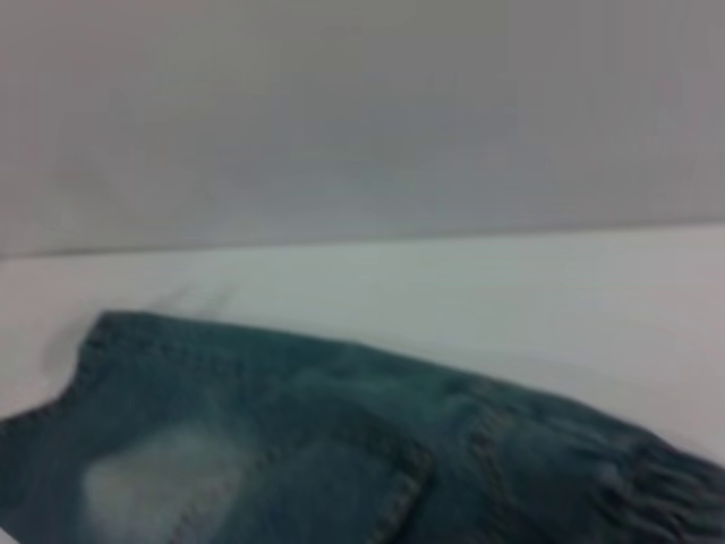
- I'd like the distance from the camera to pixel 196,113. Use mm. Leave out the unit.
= 440
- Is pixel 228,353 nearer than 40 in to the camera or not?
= Yes
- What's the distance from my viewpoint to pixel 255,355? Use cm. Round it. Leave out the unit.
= 46
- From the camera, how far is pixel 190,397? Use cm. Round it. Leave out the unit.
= 47
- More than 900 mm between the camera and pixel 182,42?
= No
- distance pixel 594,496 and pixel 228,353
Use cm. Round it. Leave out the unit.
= 27
